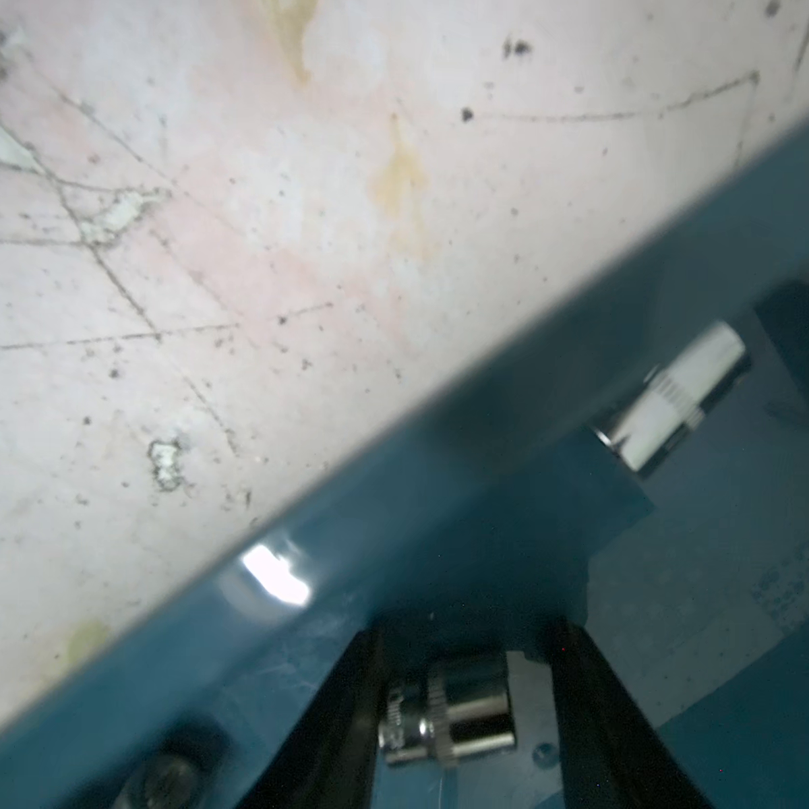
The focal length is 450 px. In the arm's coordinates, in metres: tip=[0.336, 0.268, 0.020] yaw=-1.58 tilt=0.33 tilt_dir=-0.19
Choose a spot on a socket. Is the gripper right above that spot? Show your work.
Socket: at (448, 716)
Spot straight below the gripper: (466, 655)
Gap right in the picture ≈ -0.004 m
Gap up in the picture ≈ -0.007 m
Picture right, in the arm's axes = (cos(yaw), sin(yaw)) = (cos(-1.58), sin(-1.58)) = (-0.009, -1.000)
Picture up, in the arm's axes = (-sin(yaw), cos(yaw)) = (1.000, -0.009)
Move = gap right × picture right + gap up × picture up = -0.004 × (-0.009, -1.000) + (-0.007) × (1.000, -0.009) = (-0.007, 0.004) m
Goal = tip + move = (0.336, 0.268) + (-0.007, 0.004) = (0.329, 0.272) m
Length of the move = √((-0.007)² + 0.004²) = 0.008 m
Lined up (within 0.02 m)? 0.008 < 0.02, so yes
